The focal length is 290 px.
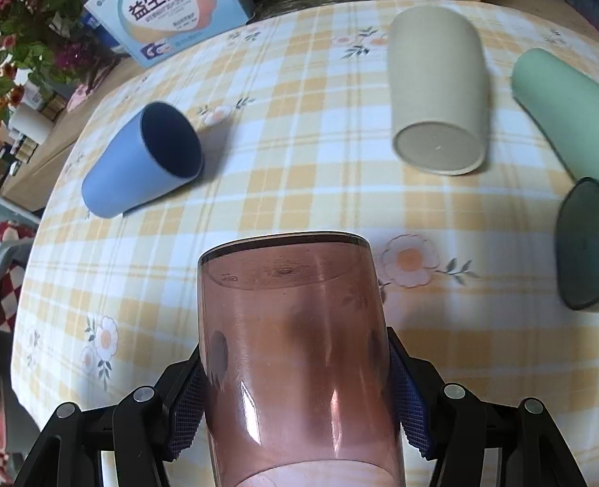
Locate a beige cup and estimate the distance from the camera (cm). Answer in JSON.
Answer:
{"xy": [438, 91], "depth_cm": 12.1}

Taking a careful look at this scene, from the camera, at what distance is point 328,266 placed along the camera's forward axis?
0.081 m

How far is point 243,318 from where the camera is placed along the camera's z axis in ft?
0.251

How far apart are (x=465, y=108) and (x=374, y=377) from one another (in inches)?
5.13

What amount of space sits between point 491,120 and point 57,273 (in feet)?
1.532

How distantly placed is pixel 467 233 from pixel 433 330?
0.057 meters

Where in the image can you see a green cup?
[579, 119]

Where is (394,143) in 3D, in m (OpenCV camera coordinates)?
(0.052, -0.056, 0.147)

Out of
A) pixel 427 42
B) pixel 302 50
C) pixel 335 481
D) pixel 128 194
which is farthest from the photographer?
pixel 302 50

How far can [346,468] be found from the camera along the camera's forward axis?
6.1cm

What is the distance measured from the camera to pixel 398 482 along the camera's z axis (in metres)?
0.064

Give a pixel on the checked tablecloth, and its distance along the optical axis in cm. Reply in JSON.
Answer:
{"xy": [302, 198], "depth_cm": 18.4}

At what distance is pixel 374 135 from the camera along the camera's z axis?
18.7cm

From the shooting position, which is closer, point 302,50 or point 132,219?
point 132,219

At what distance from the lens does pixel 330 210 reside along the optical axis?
17.4 cm

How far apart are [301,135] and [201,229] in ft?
0.331

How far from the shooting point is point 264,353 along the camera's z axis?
0.072m

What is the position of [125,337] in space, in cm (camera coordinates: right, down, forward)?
(-13.8, 7.2, 19.0)

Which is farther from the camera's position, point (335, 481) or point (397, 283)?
point (397, 283)

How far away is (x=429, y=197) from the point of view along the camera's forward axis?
0.158m

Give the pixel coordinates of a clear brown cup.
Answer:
(297, 377)
